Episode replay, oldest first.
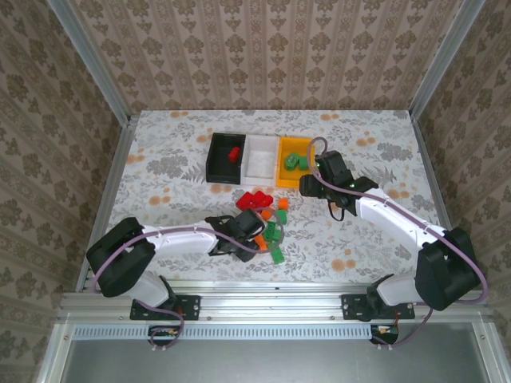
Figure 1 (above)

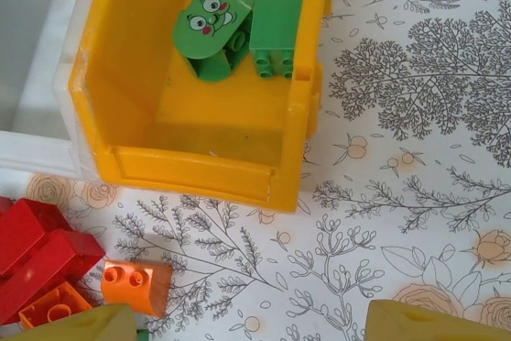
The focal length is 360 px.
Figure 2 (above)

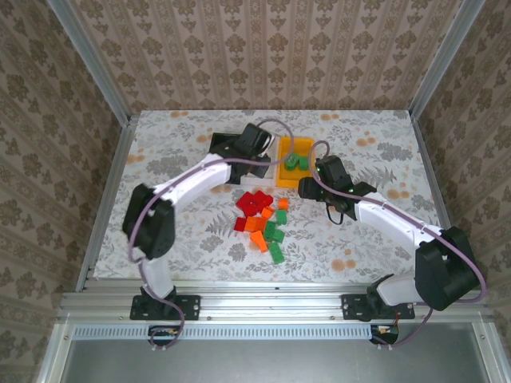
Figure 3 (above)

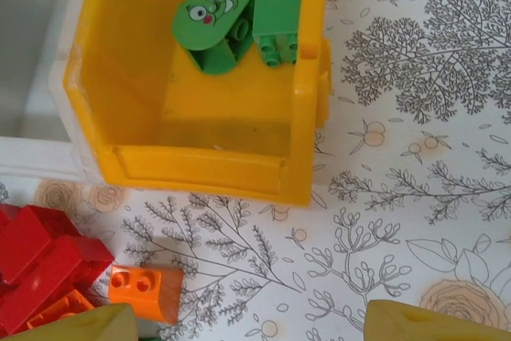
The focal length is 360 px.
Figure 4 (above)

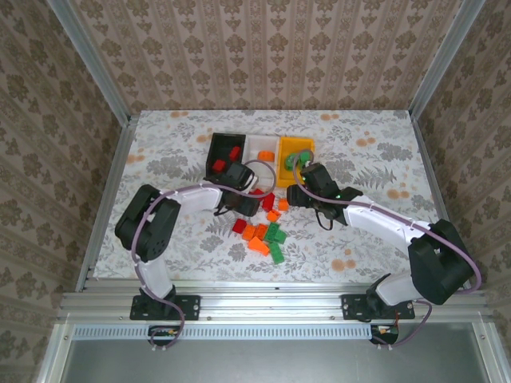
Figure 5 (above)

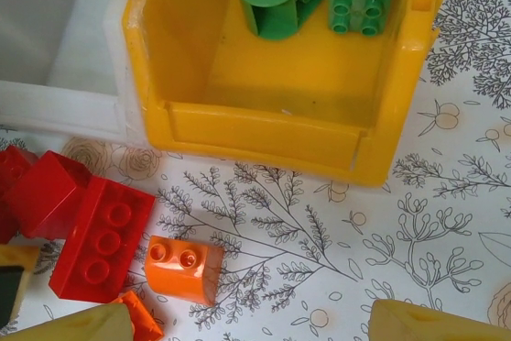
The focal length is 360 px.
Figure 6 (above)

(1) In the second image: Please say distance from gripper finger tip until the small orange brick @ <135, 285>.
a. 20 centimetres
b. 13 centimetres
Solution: b. 13 centimetres
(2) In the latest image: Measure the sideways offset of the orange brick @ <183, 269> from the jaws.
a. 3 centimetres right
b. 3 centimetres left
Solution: b. 3 centimetres left
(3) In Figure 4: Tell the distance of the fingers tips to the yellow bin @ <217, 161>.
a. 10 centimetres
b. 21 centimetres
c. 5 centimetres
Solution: a. 10 centimetres
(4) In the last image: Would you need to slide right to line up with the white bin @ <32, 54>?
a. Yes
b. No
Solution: b. No
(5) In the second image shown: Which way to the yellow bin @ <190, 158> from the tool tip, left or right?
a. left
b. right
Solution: a. left
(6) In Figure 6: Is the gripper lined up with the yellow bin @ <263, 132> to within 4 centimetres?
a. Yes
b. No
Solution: a. Yes
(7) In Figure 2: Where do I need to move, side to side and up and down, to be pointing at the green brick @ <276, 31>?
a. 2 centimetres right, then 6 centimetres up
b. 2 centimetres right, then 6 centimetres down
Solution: a. 2 centimetres right, then 6 centimetres up
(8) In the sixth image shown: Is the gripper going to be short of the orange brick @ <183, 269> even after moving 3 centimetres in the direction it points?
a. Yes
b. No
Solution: a. Yes
